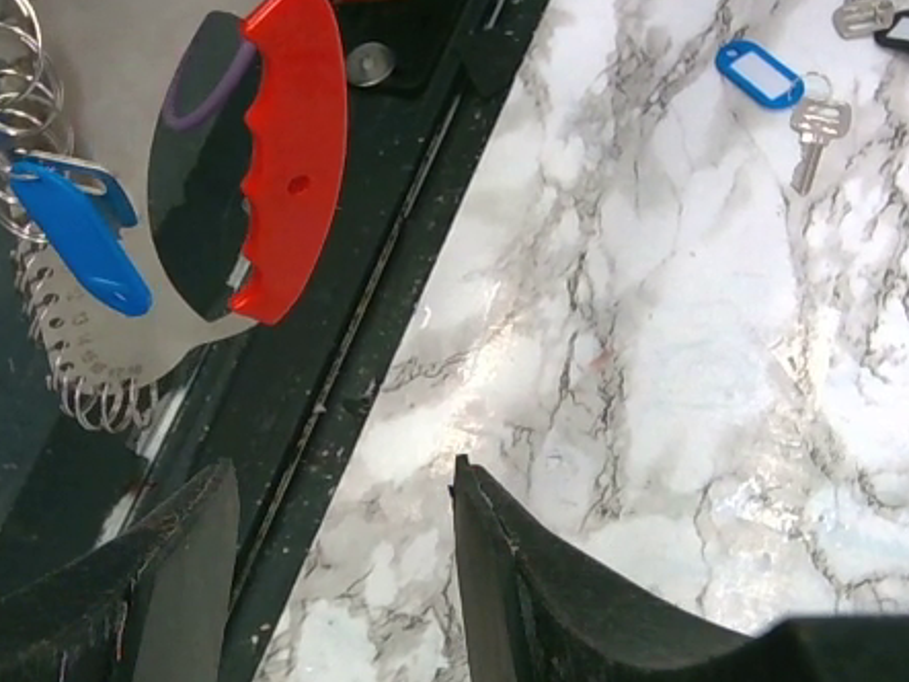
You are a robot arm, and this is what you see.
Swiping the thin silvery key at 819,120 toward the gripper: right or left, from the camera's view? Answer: left
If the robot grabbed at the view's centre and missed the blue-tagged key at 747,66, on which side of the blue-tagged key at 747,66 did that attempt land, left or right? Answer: left
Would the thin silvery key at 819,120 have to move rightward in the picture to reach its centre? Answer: no
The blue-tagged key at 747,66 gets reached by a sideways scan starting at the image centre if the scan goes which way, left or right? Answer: right
